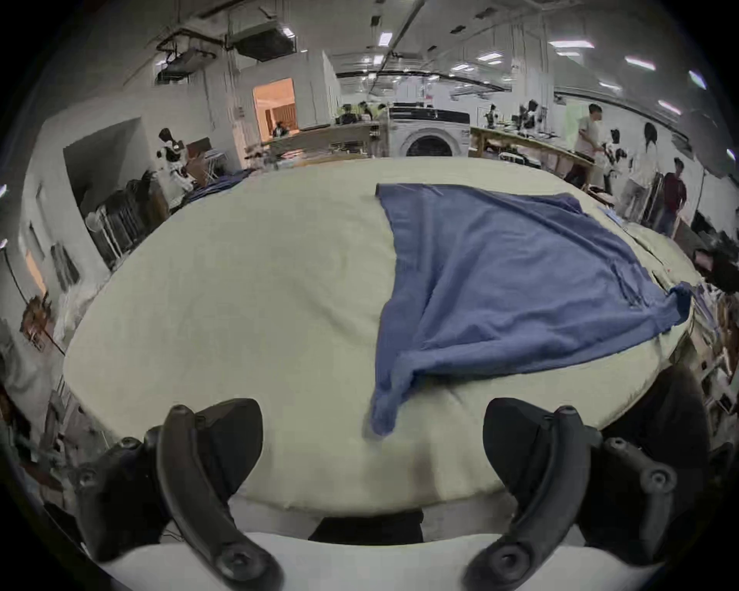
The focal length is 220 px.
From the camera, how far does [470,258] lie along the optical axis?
10.45 inches

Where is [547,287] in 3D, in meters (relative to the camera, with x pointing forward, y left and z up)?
(0.224, -0.231, 0.011)

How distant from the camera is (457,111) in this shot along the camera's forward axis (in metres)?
1.050

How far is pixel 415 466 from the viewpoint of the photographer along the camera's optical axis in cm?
11.9

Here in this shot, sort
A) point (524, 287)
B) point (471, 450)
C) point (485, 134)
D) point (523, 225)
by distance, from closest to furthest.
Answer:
1. point (471, 450)
2. point (524, 287)
3. point (523, 225)
4. point (485, 134)

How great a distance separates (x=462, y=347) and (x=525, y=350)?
0.212 ft

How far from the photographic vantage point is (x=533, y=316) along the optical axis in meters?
0.194

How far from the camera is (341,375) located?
0.563 ft

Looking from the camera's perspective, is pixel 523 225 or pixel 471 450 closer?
pixel 471 450

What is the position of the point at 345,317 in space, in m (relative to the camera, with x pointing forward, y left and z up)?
(0.214, 0.024, -0.021)

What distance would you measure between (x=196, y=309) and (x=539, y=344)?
1.300 ft

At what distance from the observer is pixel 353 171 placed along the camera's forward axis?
0.669 m

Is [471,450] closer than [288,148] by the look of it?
Yes

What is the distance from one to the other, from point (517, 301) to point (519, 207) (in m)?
0.289

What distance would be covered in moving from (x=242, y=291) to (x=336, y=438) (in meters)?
0.210

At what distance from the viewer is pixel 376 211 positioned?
0.388 m

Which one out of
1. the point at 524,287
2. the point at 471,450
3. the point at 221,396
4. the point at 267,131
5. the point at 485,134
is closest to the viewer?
the point at 471,450

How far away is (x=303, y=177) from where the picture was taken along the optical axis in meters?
0.670

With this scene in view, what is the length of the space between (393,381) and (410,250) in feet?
0.593

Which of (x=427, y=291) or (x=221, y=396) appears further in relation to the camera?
(x=427, y=291)

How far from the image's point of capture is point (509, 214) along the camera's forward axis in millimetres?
364

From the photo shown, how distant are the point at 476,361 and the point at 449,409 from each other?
4.6cm

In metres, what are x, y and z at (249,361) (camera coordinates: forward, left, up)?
(0.181, 0.113, -0.061)
